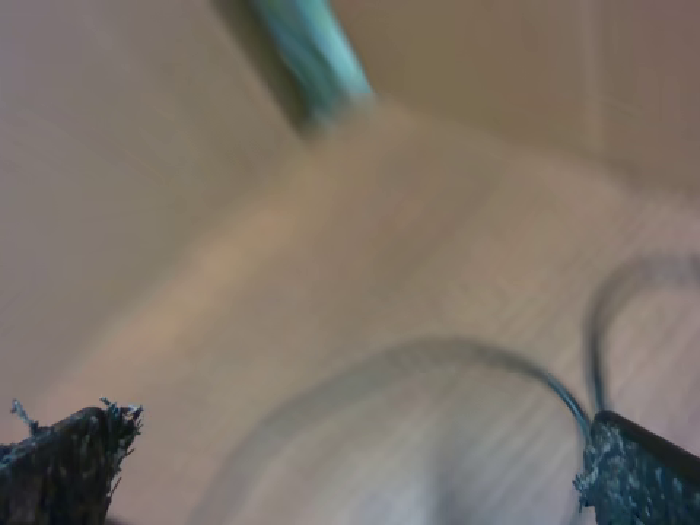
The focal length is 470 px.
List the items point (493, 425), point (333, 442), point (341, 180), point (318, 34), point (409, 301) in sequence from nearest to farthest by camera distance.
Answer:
point (493, 425)
point (333, 442)
point (409, 301)
point (341, 180)
point (318, 34)

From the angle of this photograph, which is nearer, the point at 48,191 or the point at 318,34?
the point at 48,191

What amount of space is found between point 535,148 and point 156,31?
0.864 ft

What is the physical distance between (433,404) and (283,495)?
8.4 cm

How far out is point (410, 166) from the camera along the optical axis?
317mm

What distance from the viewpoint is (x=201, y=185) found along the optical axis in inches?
15.09

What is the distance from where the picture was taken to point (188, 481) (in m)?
0.255

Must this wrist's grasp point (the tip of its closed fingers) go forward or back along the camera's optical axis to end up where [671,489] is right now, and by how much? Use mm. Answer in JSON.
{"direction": "back", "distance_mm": 25}

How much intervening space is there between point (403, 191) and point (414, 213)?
23mm

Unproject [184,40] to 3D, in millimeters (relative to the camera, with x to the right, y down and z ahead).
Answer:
(-118, -158, 336)

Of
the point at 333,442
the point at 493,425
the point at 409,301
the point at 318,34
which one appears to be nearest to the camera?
the point at 493,425

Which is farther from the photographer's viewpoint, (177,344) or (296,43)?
(296,43)

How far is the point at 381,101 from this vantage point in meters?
0.376

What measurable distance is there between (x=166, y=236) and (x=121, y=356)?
9.9 centimetres

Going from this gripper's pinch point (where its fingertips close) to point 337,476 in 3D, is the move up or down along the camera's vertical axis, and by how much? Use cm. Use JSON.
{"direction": "down", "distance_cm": 6.5}

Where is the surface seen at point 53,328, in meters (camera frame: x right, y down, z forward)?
(-0.223, 0.050, 0.358)

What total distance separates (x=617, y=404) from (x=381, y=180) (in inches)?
7.74

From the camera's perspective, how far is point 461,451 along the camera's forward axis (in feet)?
0.664

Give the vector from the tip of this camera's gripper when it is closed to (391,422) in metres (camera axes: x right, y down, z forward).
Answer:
(0.018, 0.041, 0.129)

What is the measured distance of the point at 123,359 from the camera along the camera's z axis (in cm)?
33.6

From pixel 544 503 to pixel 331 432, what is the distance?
0.100m

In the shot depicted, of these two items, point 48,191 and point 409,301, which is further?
point 48,191

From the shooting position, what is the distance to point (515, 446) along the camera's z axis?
194 millimetres

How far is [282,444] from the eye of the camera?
243 millimetres

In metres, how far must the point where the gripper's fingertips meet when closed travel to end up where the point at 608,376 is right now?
0.145

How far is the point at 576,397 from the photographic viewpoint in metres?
0.195

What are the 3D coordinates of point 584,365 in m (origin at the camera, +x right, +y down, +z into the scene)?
(0.100, 0.044, 0.200)
